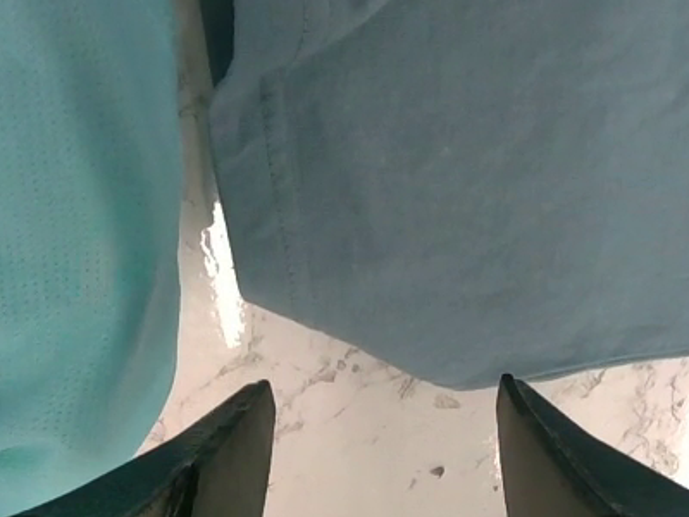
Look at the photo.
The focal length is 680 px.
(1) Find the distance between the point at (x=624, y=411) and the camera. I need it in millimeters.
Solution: It's roughly 255 millimetres from the lens.
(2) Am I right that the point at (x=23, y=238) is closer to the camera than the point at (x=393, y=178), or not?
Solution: Yes.
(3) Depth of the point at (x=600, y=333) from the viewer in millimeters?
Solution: It's about 237 millimetres away.
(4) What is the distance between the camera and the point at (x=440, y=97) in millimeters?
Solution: Around 198 millimetres.
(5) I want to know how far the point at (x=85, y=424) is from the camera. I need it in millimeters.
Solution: Somewhere near 140 millimetres.
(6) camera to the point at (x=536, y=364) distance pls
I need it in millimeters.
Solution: It's 241 millimetres away.
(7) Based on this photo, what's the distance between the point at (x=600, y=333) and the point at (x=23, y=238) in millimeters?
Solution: That's roughly 190 millimetres.
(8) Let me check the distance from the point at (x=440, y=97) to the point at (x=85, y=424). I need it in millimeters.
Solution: They're about 129 millimetres apart.
